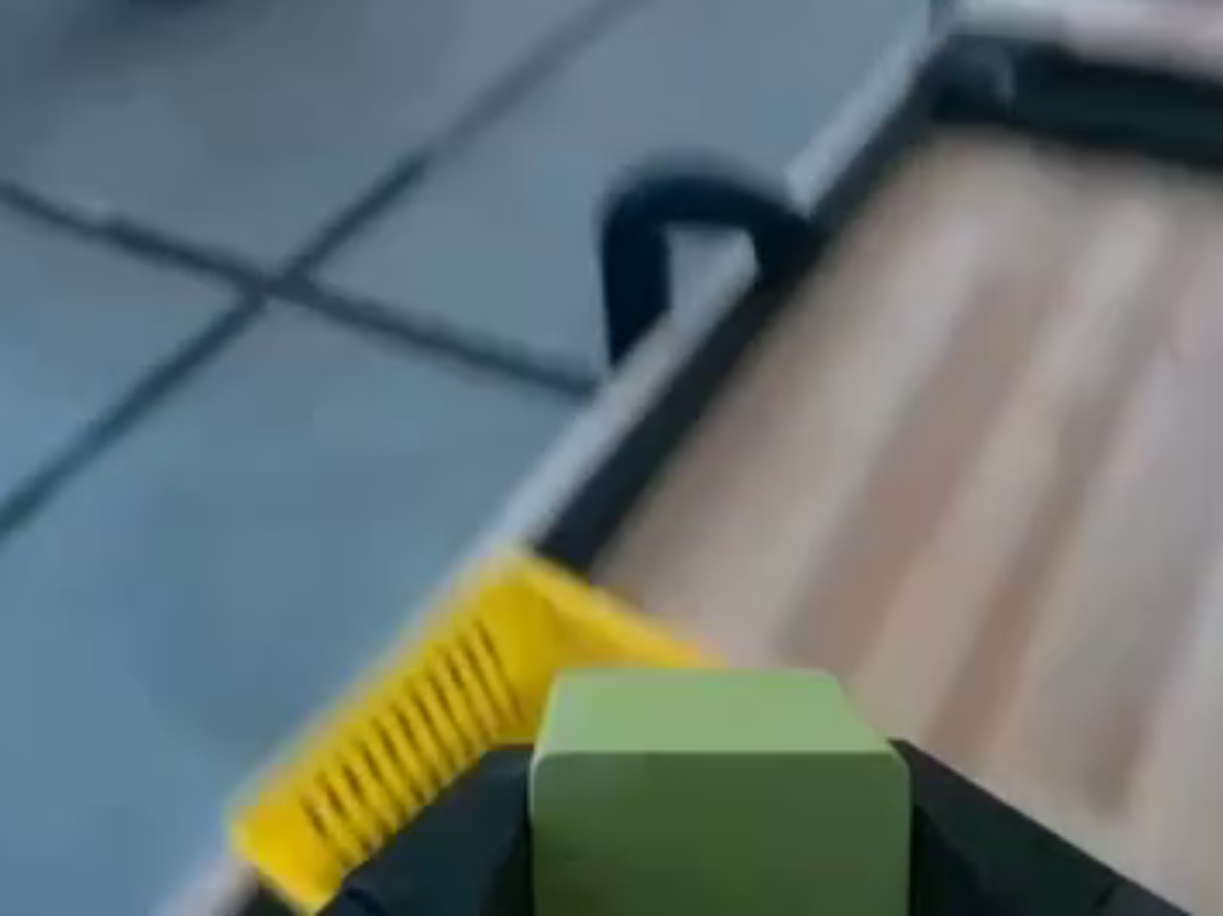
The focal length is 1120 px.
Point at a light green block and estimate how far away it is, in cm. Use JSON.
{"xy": [714, 786], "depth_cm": 8.6}
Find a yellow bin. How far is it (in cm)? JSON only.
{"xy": [446, 704], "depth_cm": 32.7}
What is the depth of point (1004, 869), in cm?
7.7
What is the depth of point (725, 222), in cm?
48.4
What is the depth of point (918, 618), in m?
0.370
